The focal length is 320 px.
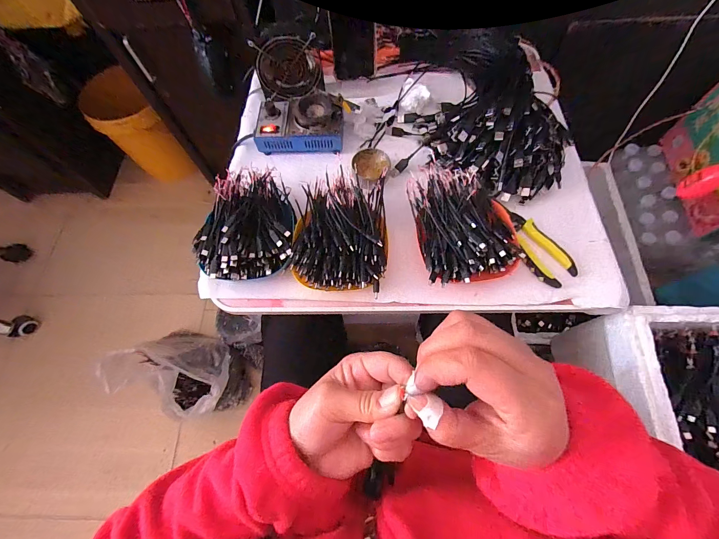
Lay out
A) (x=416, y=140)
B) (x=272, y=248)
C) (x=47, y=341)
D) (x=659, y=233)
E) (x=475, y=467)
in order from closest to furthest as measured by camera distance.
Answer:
(x=475, y=467), (x=272, y=248), (x=416, y=140), (x=659, y=233), (x=47, y=341)

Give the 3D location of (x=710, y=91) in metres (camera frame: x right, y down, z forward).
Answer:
(0.812, -0.412, 0.742)

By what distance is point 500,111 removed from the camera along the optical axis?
0.499 m

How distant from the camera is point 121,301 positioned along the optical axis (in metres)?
1.173

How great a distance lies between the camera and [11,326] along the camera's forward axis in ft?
3.255

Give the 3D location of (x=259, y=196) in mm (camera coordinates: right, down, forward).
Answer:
(-151, -110, 479)

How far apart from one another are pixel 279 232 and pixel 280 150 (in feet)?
0.633

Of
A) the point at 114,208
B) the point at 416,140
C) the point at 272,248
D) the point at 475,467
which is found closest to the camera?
the point at 475,467

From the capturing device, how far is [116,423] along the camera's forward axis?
2.965 ft

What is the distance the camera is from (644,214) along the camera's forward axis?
0.800 m

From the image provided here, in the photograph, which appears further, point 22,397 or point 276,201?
point 22,397

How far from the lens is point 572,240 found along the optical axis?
0.477m

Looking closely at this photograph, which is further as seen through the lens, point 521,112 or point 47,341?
point 47,341

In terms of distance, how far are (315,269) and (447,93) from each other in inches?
16.93

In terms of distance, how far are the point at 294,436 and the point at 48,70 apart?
106.9 centimetres

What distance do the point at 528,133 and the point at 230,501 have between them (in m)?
0.557

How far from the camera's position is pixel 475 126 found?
19.52 inches

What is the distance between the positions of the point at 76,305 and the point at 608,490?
4.711 feet

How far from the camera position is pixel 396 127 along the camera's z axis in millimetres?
583

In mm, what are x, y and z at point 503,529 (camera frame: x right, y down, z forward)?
(96, 173, 214)

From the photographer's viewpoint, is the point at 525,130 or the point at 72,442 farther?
the point at 72,442

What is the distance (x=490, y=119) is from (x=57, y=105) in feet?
3.587

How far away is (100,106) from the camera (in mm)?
1036
